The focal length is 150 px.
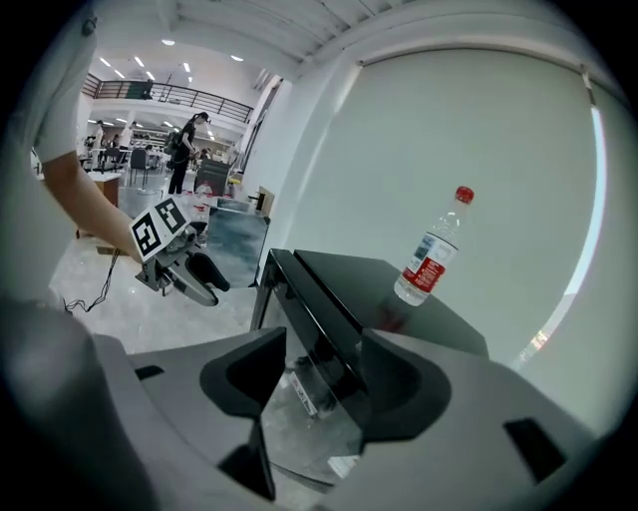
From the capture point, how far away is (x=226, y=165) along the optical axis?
204.3 centimetres

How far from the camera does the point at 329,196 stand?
3.595ft

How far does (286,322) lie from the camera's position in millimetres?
150

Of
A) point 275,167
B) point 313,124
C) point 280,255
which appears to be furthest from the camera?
point 275,167

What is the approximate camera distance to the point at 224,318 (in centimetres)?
112.2

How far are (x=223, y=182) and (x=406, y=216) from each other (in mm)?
2733

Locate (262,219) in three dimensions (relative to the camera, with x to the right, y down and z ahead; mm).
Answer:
(-543, -342, 1285)

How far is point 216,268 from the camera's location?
0.27 metres

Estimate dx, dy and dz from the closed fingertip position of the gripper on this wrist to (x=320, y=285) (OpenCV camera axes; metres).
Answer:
(0.004, -0.013, 0.098)

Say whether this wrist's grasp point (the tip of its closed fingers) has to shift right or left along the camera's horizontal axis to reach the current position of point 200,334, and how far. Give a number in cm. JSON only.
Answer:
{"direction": "left", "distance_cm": 93.1}

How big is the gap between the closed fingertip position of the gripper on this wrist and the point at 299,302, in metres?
0.04

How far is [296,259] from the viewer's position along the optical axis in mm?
198

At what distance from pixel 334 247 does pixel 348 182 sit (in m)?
0.46

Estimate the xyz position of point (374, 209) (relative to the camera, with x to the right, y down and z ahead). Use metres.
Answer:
(0.295, -0.272, 0.811)

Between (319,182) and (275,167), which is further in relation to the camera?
(275,167)

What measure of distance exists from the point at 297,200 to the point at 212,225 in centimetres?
78.8

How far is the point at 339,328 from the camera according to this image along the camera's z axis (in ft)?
0.41

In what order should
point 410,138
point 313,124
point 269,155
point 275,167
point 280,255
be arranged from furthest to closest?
point 269,155 > point 275,167 > point 313,124 > point 410,138 > point 280,255

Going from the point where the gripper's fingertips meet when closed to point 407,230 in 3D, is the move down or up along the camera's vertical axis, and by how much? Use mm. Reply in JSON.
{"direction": "up", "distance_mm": 183}

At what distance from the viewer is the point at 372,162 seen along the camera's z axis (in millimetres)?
815

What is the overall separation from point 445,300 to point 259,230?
4.708 ft

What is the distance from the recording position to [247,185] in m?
2.45

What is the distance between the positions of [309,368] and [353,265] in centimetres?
22.1

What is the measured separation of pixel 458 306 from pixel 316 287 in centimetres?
67.5

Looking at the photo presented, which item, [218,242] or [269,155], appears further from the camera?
[269,155]

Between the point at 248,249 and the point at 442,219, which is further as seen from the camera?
the point at 248,249

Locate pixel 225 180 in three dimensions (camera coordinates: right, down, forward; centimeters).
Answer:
(-163.4, -129.4, 211.8)
